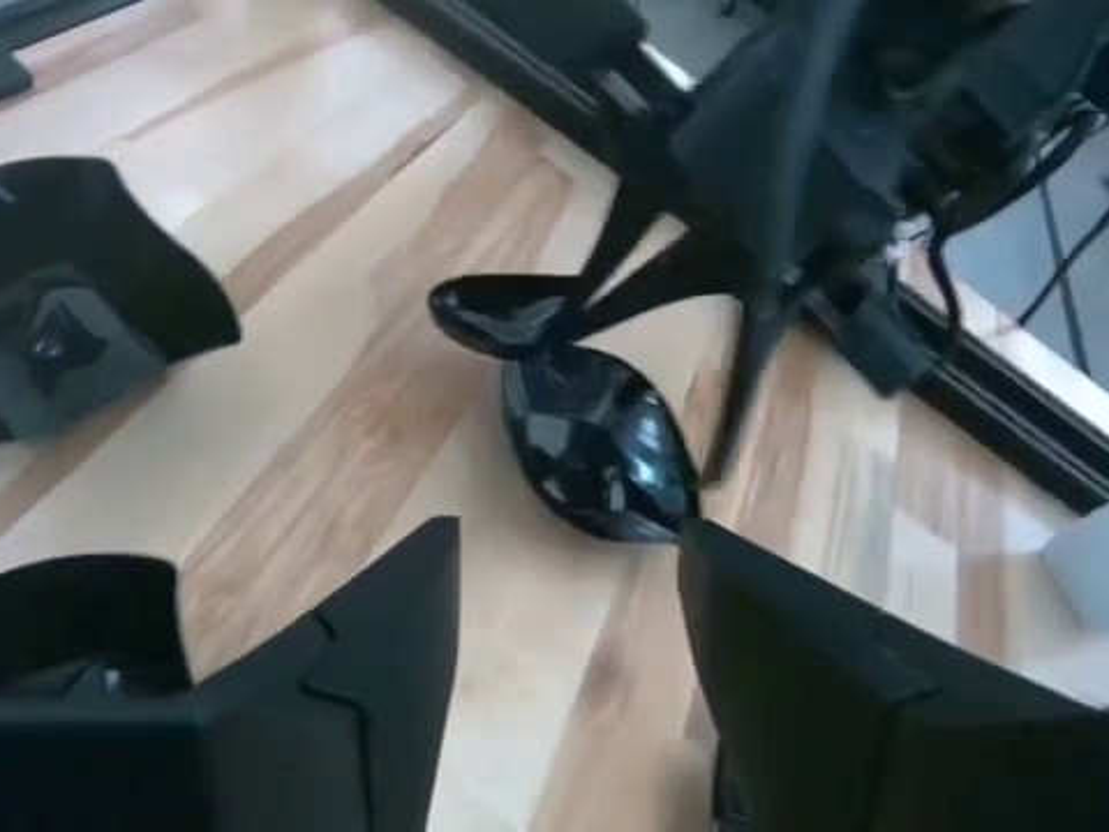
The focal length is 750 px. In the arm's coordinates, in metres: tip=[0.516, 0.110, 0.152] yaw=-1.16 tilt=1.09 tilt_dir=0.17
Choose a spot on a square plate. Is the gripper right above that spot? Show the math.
Square plate: at (17, 292)
Going straight down, the gripper lands at: (319, 776)
Gap right in the image ≈ -0.125 m
Gap up in the image ≈ 0.131 m
Image right, in the arm's axes = (cos(yaw), sin(yaw)) = (cos(-1.16), sin(-1.16)) = (0.399, -0.917)
Image up, in the arm's axes = (-sin(yaw), cos(yaw)) = (0.917, 0.399)
Move = gap right × image right + gap up × image up = -0.125 × (0.399, -0.917) + 0.131 × (0.917, 0.399) = (0.070, 0.167) m
New position = tip + move = (0.516, 0.110) + (0.070, 0.167) = (0.586, 0.277) m
Distance to move = √(0.070² + 0.167²) = 0.181 m
Lined up (within 0.02 m)? 0.181 ≥ 0.02, so no
